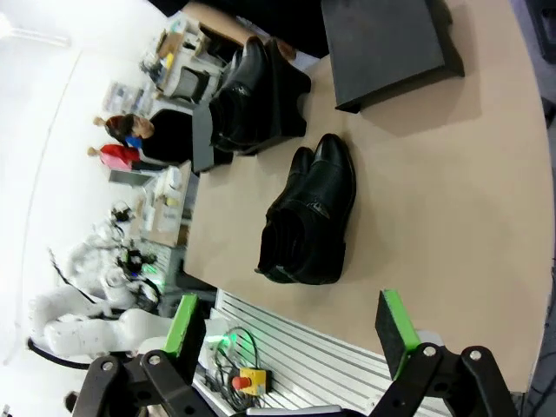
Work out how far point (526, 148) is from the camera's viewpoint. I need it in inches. Roughly 11.0in
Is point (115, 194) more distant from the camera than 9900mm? No
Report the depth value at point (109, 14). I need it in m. Roughly 3.650m
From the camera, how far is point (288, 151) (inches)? Roughly 28.4in
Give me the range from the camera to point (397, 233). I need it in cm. Roughly 42.6cm
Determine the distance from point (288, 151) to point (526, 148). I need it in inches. Roughly 20.5in
